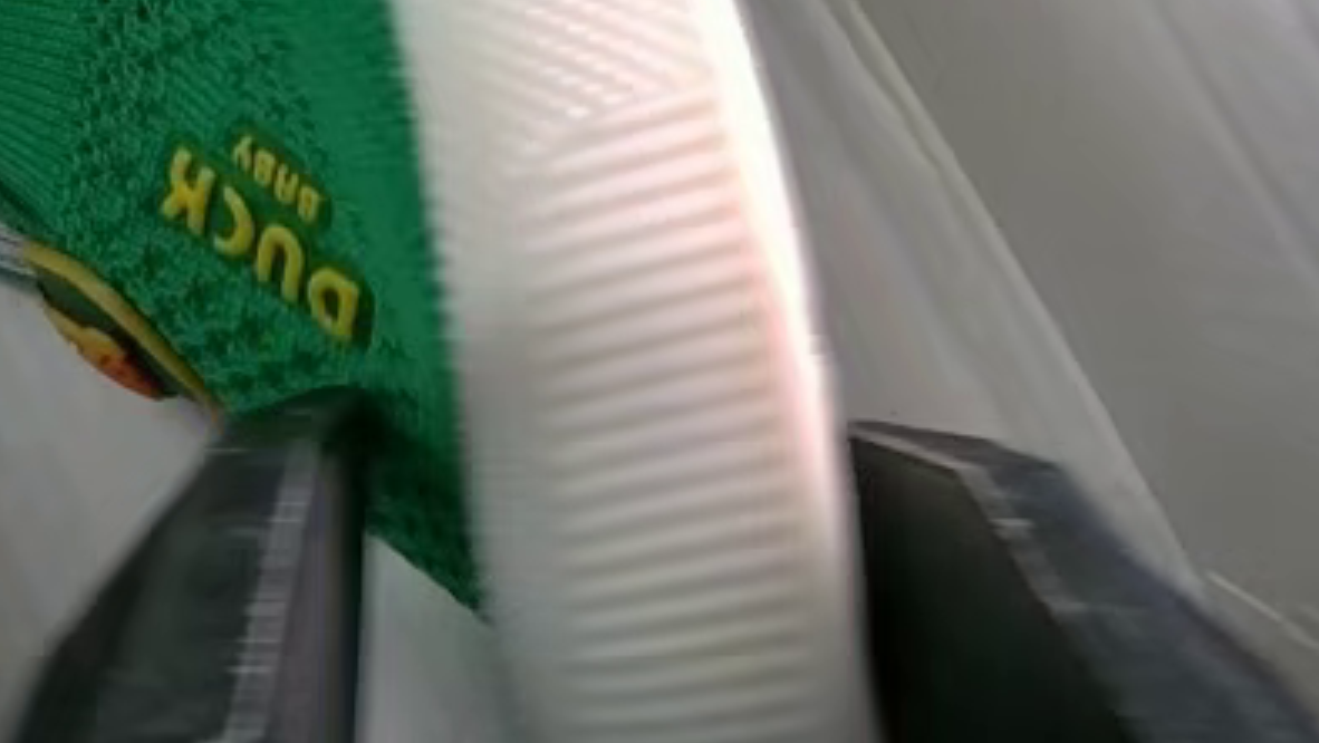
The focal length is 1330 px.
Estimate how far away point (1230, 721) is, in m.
0.06
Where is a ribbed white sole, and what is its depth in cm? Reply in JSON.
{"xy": [654, 446], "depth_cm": 7.2}
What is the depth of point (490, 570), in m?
0.08
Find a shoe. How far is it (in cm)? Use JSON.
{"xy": [329, 45], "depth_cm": 9.2}
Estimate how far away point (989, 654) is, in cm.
7.1
